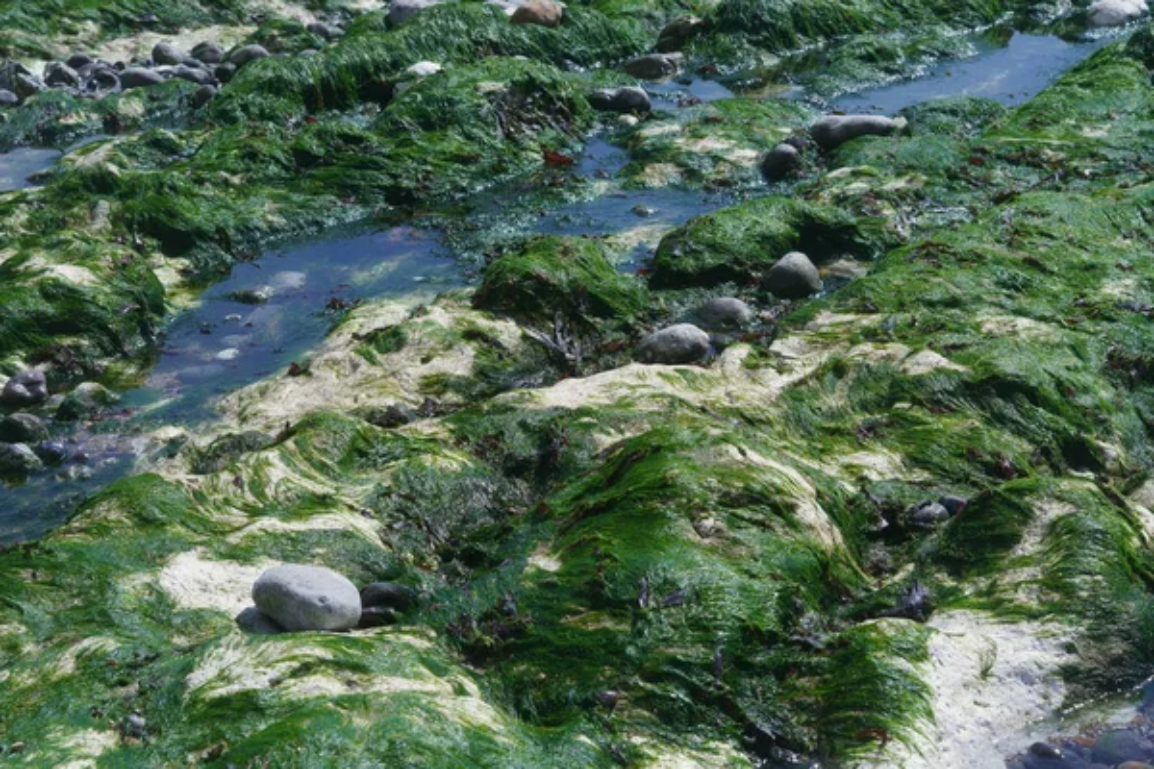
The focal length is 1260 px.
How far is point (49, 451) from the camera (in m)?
7.777
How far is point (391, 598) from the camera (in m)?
5.617
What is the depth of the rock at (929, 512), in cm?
634.4
